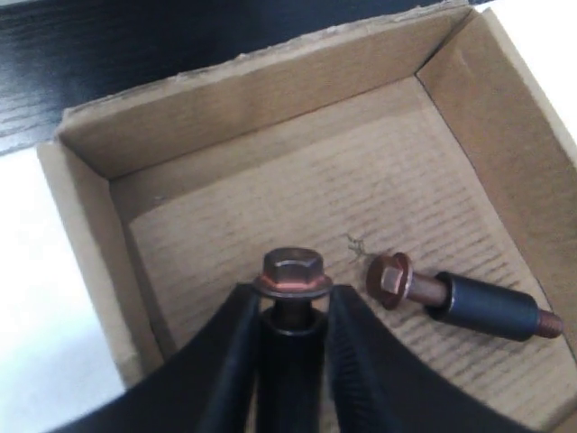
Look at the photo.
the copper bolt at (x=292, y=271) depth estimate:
10.8cm.
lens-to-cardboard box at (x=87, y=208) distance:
11.9cm.
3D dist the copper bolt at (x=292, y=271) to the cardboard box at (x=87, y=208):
5.7cm.
